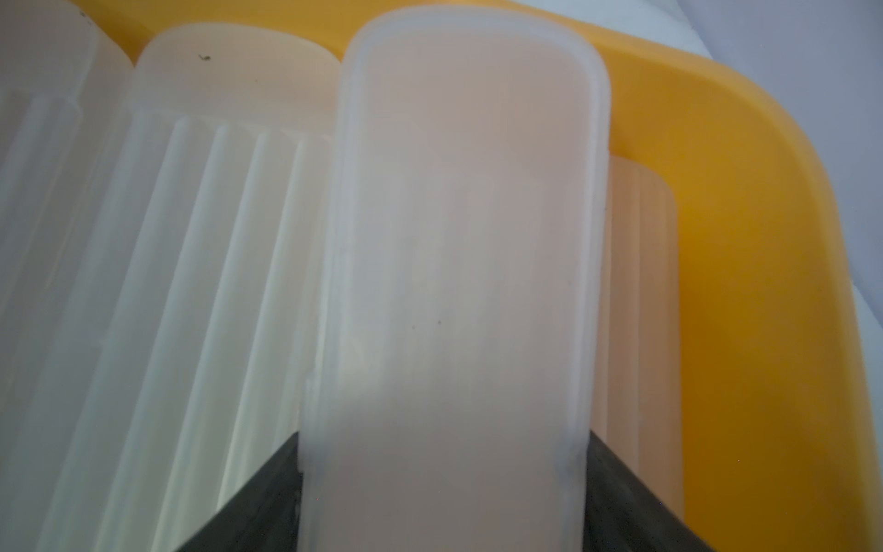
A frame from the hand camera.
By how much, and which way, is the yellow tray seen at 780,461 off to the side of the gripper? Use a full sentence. The TCP must translate sideways to align with the yellow tray seen at 780,461, by 12.0 cm to the right.
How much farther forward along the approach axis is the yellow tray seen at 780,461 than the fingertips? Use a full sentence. Counting only the direction the gripper points, the yellow tray seen at 780,461 is ahead of the jaw tips by 0.8 cm.
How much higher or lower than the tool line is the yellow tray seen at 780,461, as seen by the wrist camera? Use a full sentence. The gripper's vertical error to the yellow tray seen at 780,461, expressed in its own frame, is 1.7 cm down.
